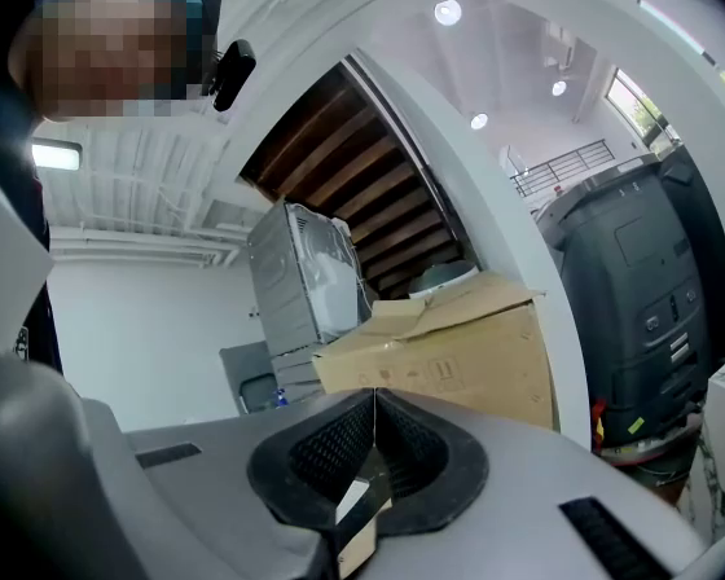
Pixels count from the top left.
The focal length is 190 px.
Can you tell how far the point at <491, 218> is from the camera? Report lengths in millimetres. No need to be exact. Format: JSON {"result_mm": 457}
Relative to the camera, is the point at <395, 369> farther off than the point at <308, 321>? Format: JSON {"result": false}
In terms of depth, which comes first from the camera: the point at <328, 135> or the point at <435, 196>? Format: JSON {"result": "point at <328, 135>"}
distance from camera to the point at <505, 181>? Report lengths in millimetres. No need to be exact. Format: JSON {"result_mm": 403}
how far is it the point at <435, 196> to the point at <505, 181>
Report lengths in millimetres. No need to be exact. Format: JSON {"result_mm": 1314}
How far away from the viewer does the point at <519, 260> sit? Report lengths in millimetres. No need to be exact. Format: JSON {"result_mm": 393}
